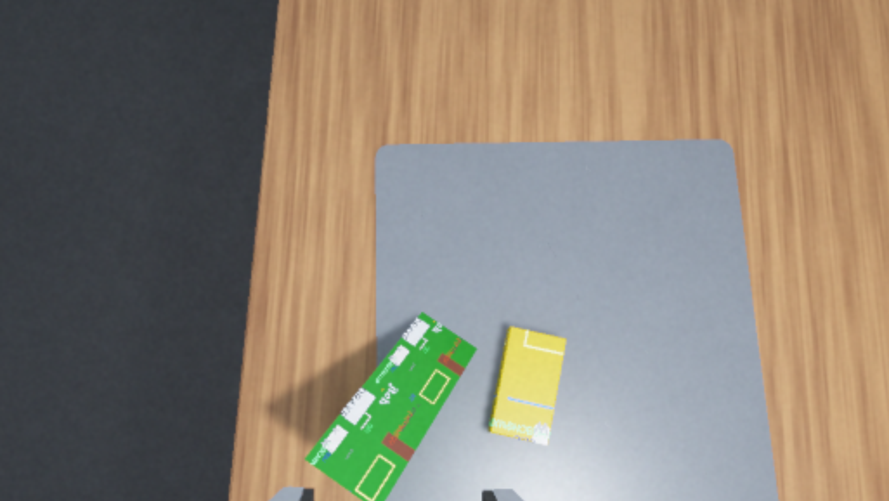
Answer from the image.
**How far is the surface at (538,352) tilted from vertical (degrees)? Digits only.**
90

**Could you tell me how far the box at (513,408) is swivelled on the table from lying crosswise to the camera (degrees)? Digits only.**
78

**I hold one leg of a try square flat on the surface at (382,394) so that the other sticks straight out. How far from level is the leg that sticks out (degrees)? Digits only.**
50

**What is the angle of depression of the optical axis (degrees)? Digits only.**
74

